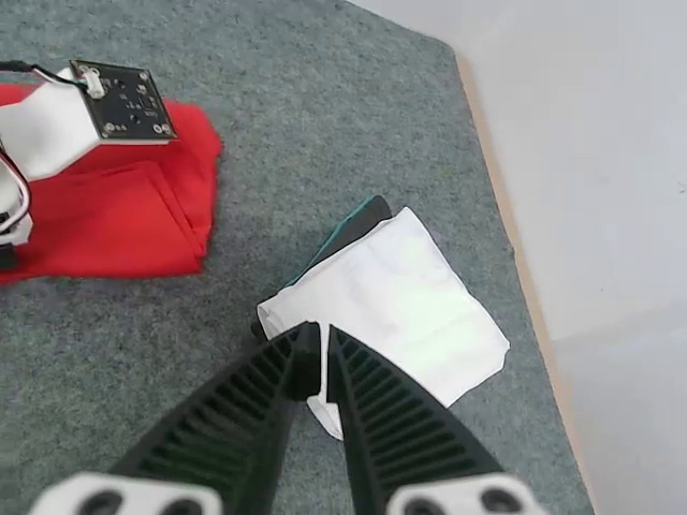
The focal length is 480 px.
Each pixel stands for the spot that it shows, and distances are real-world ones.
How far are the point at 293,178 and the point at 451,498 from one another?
1.233ft

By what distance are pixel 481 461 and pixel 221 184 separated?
0.341 metres

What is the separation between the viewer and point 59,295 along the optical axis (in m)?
0.296

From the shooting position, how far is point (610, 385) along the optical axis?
495 millimetres

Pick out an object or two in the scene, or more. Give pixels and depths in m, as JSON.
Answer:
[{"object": "red shirt", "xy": [108, 225], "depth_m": 0.314}, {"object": "folded white shirt", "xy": [408, 311], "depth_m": 0.368}]

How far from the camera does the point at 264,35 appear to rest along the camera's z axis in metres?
0.473

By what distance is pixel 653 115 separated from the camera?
46.2 cm

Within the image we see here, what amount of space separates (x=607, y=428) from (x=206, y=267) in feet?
1.402

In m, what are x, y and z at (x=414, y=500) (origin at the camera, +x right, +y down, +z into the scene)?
(0.009, 0.036, 0.073)

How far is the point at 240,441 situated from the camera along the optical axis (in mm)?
88

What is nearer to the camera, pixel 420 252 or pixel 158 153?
pixel 158 153

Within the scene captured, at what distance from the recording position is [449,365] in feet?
1.190

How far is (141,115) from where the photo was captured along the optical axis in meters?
0.217

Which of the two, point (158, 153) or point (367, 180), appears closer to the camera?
point (158, 153)

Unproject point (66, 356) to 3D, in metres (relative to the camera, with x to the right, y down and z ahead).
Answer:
(-0.170, 0.058, 0.286)

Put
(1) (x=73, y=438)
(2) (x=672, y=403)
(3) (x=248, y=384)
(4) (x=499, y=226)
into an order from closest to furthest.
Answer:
1. (3) (x=248, y=384)
2. (1) (x=73, y=438)
3. (2) (x=672, y=403)
4. (4) (x=499, y=226)

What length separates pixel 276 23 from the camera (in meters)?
0.489

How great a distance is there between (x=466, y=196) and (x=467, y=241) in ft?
0.198
